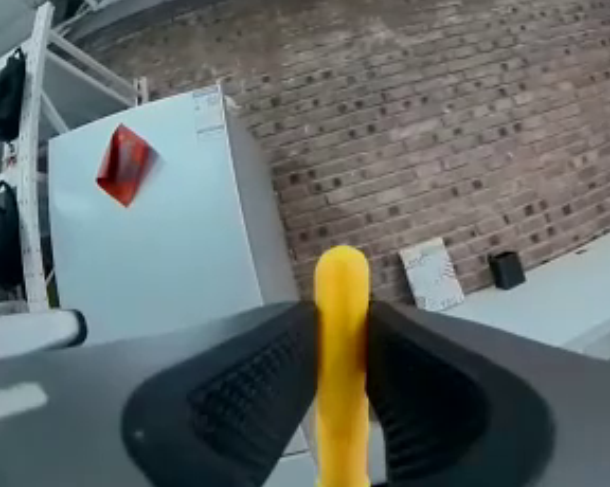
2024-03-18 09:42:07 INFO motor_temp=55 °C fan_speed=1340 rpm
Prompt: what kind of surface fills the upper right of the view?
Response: it's a brick surface with brownish bricks and scattered darker spots.

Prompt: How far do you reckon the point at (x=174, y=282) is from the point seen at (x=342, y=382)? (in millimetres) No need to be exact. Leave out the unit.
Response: 634

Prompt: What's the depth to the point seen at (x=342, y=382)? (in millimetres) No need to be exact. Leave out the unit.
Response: 122

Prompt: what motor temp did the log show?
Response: 55 °c

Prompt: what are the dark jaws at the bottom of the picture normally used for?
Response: gripping and holding things

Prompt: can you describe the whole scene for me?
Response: a gripper with dark jaws is holding a yellow object with a rounded end. behind it there's a big white boxy thing with a red item on it, next to a brown brick surface. a white frame stands on the left, and a small black object and a pale patterned one sit over on the right.

